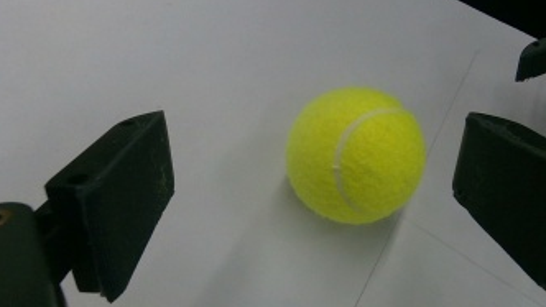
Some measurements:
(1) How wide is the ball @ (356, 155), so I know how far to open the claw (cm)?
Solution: Approx. 6.2 cm
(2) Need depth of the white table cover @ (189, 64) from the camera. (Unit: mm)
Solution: Approx. 232 mm
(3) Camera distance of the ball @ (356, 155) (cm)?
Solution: Approx. 14.6 cm
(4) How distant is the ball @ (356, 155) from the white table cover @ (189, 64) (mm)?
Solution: Approx. 140 mm
